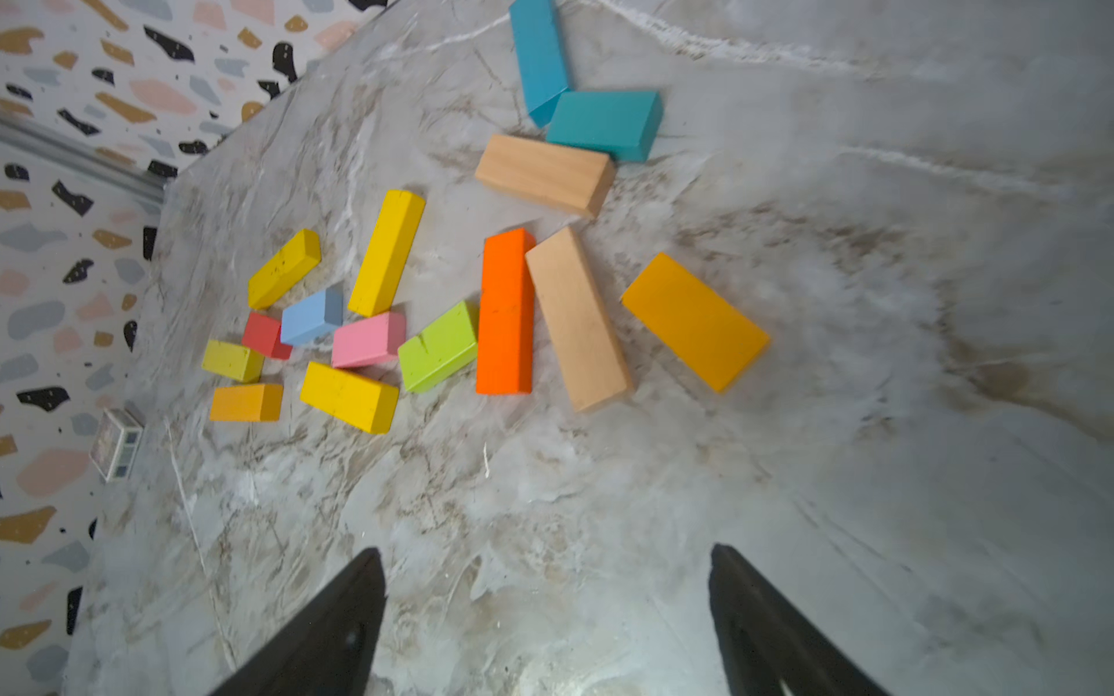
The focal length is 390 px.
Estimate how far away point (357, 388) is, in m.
0.268
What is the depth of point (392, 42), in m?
0.361
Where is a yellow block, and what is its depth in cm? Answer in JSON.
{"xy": [690, 317], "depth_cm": 17.0}
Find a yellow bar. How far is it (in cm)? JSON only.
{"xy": [296, 259], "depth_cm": 34.4}
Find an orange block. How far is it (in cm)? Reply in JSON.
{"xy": [505, 361], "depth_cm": 21.3}
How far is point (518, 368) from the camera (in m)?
0.209
